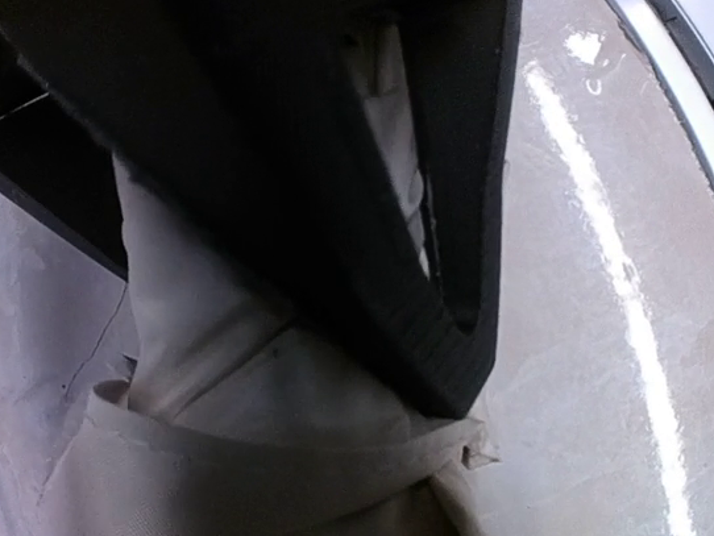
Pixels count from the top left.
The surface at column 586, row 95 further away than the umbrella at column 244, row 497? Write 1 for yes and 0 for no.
1
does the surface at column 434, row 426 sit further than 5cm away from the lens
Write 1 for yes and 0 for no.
1
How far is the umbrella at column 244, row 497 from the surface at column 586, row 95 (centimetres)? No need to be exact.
11cm.
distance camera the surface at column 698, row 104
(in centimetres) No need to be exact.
9cm.
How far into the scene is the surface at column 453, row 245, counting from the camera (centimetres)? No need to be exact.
7cm.
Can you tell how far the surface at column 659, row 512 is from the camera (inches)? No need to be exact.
3in.
